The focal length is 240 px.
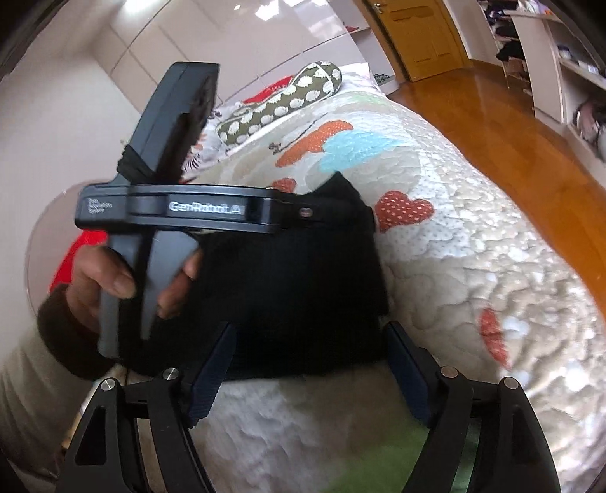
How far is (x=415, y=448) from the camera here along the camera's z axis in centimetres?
6.5

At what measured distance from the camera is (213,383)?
0.079 m

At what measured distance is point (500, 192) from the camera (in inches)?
6.79

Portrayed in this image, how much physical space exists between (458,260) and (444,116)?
68.20 inches

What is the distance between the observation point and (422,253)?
0.137 m

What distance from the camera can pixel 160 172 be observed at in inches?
4.30

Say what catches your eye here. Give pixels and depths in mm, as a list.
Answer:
- black pants [301, 281]: 160 mm
- bed [476, 266]: 118 mm

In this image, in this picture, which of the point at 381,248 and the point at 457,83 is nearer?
the point at 381,248

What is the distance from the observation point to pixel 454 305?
10.6cm

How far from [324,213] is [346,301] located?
5.3cm

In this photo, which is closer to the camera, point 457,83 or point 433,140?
point 433,140

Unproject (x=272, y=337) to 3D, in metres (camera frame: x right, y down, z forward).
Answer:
(-0.020, 0.058, 0.144)

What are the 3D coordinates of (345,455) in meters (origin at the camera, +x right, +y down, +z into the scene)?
(0.019, 0.094, 0.076)

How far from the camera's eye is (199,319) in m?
0.195

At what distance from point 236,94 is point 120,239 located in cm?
229.0

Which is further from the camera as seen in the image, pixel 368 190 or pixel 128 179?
pixel 368 190

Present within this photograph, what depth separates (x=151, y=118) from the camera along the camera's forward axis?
9.8 centimetres

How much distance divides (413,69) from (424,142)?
2.596 meters
